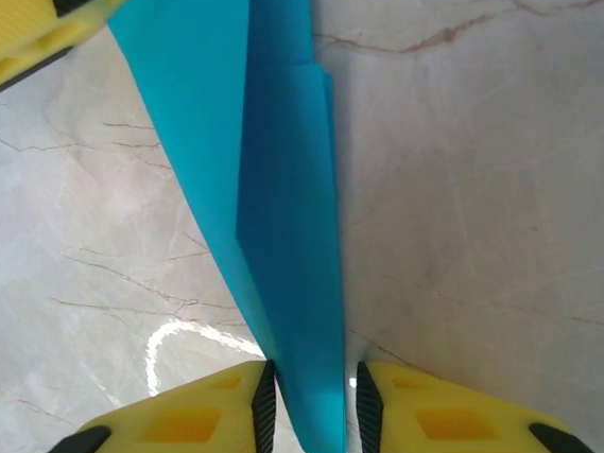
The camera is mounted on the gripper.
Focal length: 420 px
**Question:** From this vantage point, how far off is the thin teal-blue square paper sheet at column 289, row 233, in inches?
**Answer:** 3.2 inches

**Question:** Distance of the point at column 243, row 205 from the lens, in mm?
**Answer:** 81 millimeters

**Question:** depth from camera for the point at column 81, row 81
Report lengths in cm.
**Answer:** 9.5 centimeters

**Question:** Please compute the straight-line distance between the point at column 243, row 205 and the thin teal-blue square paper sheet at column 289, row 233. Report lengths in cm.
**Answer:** 1.0 centimeters

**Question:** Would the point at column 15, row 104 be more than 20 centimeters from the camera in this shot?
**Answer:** No

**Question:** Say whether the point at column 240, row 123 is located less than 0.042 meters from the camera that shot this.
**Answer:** No

